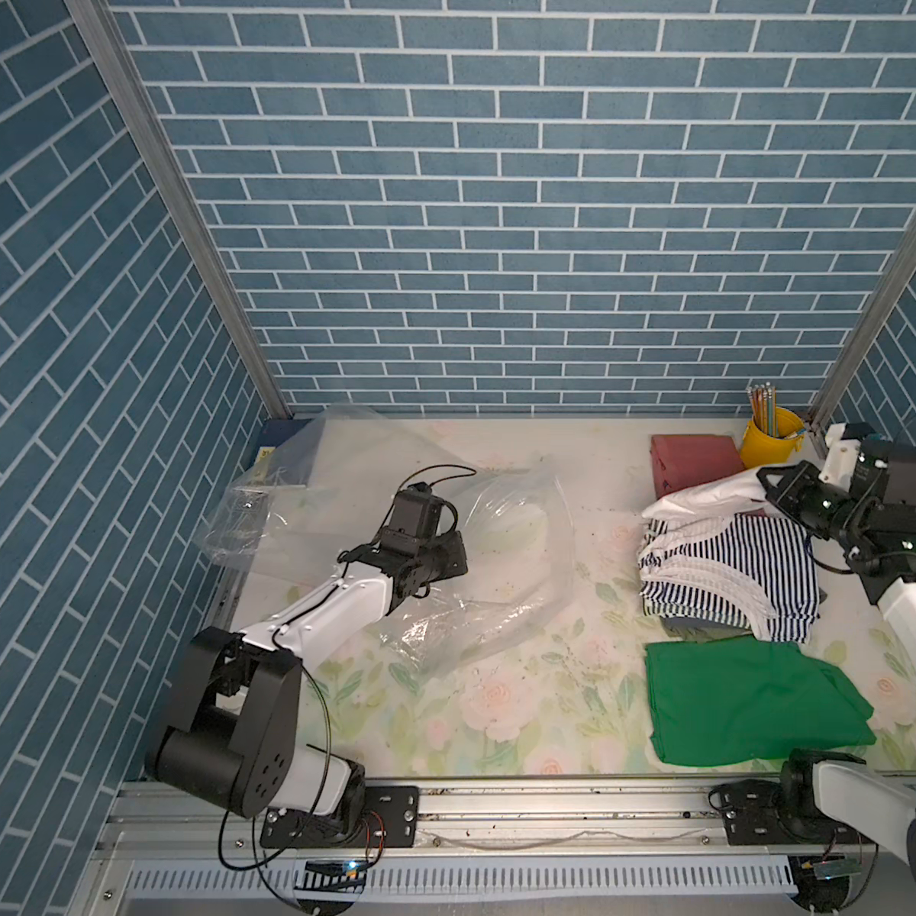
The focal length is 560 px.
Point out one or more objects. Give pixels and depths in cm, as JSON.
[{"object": "bright green garment", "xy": [719, 699], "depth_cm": 84.9}, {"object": "coloured pencils bundle", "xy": [762, 396], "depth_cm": 104.3}]
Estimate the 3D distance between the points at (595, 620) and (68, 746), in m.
0.723
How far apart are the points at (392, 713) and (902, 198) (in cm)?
113.9
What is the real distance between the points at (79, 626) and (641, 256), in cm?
98.3
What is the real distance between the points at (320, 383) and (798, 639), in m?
1.022
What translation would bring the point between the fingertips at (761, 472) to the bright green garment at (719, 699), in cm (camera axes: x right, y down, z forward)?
-4.0, 34.4, 5.8
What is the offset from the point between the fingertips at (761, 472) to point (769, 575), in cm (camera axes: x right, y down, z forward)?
6.1, 16.8, 11.5
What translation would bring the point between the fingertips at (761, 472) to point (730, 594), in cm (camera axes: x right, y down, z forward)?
-0.8, 19.5, 10.0
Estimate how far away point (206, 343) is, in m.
0.994
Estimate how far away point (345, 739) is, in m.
0.817
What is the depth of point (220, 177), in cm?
87.6
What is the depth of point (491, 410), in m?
1.261
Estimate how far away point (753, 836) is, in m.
0.736
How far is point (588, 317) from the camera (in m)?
1.067
